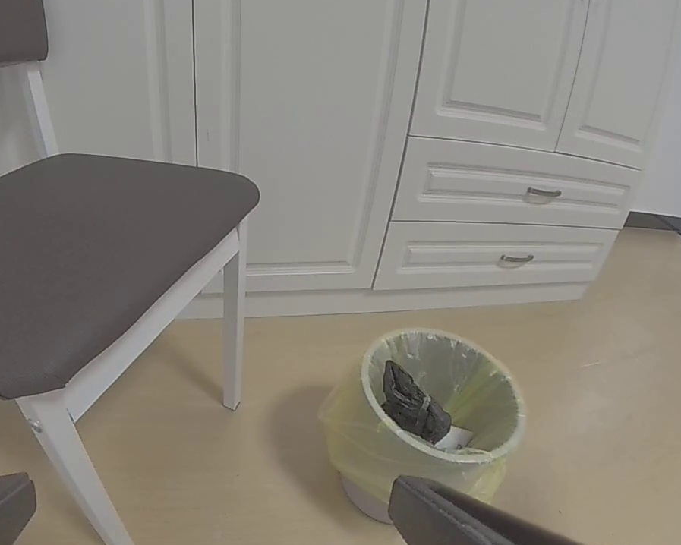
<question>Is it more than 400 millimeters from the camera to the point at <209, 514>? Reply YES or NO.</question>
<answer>YES</answer>
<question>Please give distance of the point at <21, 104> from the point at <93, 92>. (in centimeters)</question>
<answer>Around 13.1 centimeters, point to point.</answer>
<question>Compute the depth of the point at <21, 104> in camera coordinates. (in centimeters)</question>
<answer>Looks like 48.2 centimeters.</answer>
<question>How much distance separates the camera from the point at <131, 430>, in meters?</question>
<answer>0.591 meters from the camera.</answer>
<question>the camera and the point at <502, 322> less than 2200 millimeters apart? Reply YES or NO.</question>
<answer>YES</answer>
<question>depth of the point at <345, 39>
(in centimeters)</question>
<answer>62.6 centimeters or so.</answer>
